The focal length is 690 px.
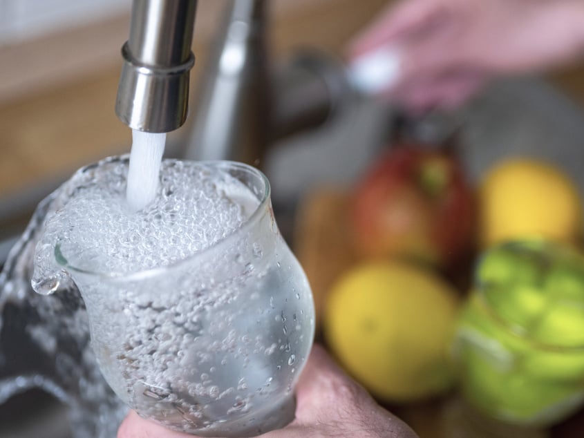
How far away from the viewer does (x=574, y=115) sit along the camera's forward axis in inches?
27.3

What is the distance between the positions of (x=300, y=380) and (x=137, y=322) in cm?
8

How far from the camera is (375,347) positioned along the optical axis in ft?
1.36

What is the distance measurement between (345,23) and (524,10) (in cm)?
22

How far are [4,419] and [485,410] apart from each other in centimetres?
31

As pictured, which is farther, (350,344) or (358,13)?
(358,13)

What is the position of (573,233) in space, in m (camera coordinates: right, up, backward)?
(0.21, -0.01, -0.51)

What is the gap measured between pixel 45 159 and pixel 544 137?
1.55ft

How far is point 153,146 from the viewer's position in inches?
8.8

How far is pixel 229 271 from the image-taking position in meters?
0.21

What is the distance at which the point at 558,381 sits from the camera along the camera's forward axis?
38cm

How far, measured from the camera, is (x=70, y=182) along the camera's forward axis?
246mm

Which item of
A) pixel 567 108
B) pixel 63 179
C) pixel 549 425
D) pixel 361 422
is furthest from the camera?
pixel 567 108

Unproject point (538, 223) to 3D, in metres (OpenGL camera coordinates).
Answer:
(0.18, 0.00, -0.49)

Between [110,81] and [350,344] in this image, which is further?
[110,81]

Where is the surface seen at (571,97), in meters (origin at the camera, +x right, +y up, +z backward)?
(0.29, 0.13, -0.71)

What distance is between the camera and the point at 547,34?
62 cm

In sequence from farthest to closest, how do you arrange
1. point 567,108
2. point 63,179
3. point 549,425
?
1. point 567,108
2. point 63,179
3. point 549,425

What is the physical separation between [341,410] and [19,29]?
1.91 ft

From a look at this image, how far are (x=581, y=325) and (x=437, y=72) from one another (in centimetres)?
29

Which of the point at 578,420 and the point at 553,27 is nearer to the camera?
the point at 578,420

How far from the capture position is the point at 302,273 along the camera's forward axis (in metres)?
0.25

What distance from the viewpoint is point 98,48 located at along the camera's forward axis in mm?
695
